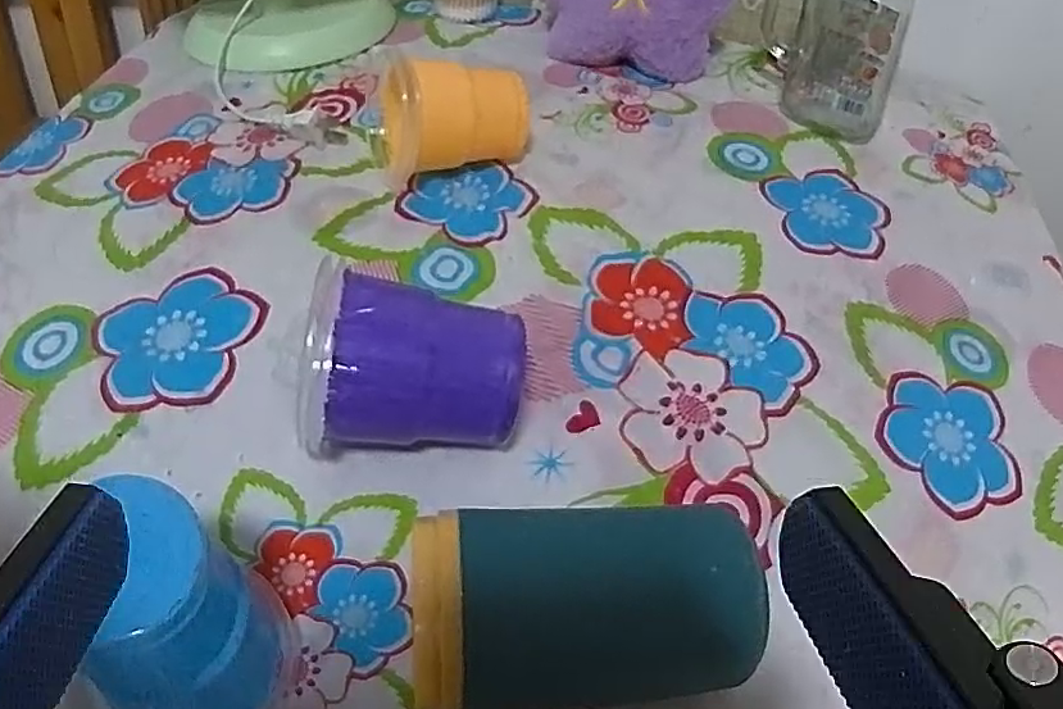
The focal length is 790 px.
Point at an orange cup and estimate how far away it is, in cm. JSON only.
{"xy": [459, 117], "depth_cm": 42.3}
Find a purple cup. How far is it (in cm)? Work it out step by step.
Position in the image: (414, 360)
Opposite edges: (303, 355), (524, 390)
Size in pixels = √((524 - 303)² + (390 - 355)²) = 224 px
Real size ≈ 8.1 cm
Depth = focal length · real size / size in pixels = 790 · 8.1 / 224 = 28.6 cm
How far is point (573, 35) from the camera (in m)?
0.557
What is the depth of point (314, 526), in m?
0.287
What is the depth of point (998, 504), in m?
0.279
